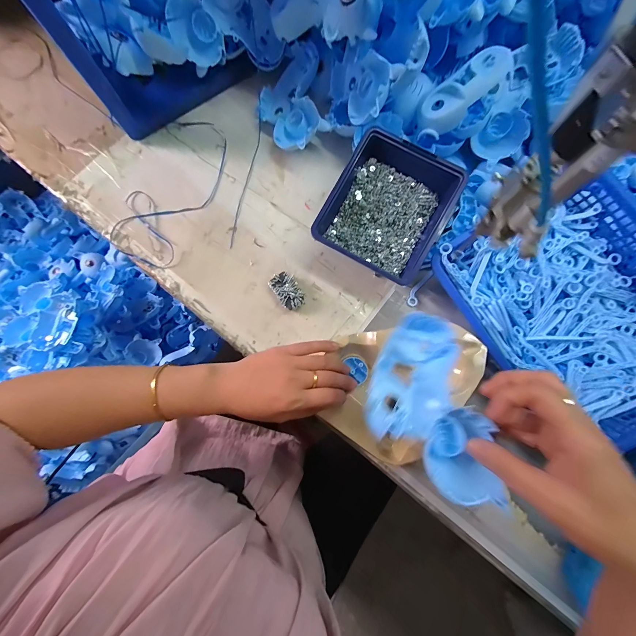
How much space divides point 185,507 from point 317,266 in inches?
12.08

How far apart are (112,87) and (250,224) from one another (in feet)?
0.81

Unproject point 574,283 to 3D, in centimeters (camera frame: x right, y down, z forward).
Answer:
(30.7, -4.1, 33.1)

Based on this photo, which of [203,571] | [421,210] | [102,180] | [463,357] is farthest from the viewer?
[102,180]

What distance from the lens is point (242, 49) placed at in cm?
42.4

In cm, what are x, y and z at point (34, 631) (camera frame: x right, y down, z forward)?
(-14.0, 15.5, 13.7)

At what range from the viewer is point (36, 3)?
0.896 feet

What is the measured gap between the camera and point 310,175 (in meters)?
0.43

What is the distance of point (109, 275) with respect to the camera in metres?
0.68

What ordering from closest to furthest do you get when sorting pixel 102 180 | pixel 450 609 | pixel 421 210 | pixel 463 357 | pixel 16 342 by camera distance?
pixel 463 357, pixel 421 210, pixel 102 180, pixel 16 342, pixel 450 609

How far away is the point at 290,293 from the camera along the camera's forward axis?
370mm

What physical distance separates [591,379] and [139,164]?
68.6 centimetres

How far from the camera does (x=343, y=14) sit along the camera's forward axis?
32.0 cm

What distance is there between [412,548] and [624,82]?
131.1 cm

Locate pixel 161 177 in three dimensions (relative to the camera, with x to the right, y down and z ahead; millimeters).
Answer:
(-240, -215, 424)

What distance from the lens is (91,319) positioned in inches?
23.60

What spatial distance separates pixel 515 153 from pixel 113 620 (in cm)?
62.4

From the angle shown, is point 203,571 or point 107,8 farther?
point 107,8

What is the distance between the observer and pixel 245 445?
0.44 m

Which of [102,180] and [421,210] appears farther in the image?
[102,180]

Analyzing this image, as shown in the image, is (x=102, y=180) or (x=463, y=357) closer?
(x=463, y=357)

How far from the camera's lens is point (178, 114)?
444 mm

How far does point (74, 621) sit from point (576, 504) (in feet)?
0.97
